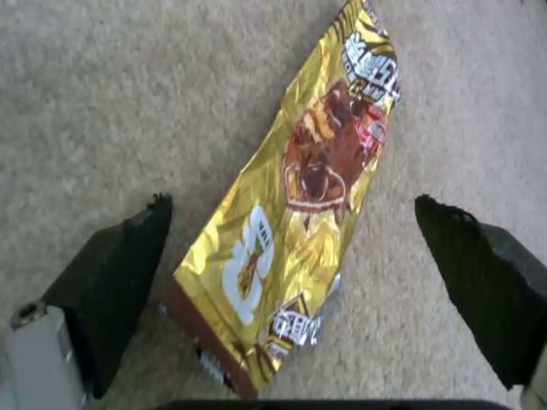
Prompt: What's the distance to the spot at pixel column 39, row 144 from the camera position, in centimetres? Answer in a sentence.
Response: The camera depth at the spot at pixel column 39, row 144 is 9.3 centimeters.

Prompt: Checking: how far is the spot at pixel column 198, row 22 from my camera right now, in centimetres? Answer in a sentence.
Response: The distance between the lens and the spot at pixel column 198, row 22 is 13.6 centimeters.

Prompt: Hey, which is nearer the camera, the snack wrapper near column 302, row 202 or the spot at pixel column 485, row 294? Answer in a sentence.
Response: In this photo, of the snack wrapper near column 302, row 202 and the spot at pixel column 485, row 294, the one closer to the camera is the spot at pixel column 485, row 294.

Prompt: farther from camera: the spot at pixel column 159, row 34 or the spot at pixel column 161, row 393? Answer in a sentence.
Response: Measured from the camera, the farther of the spot at pixel column 159, row 34 and the spot at pixel column 161, row 393 is the spot at pixel column 159, row 34.

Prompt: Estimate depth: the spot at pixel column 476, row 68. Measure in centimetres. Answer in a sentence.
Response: Along the camera's viewing axis, the spot at pixel column 476, row 68 is 34.5 centimeters out.

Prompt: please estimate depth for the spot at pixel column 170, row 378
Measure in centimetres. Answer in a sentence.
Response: The z-distance from the camera to the spot at pixel column 170, row 378 is 10.5 centimeters.

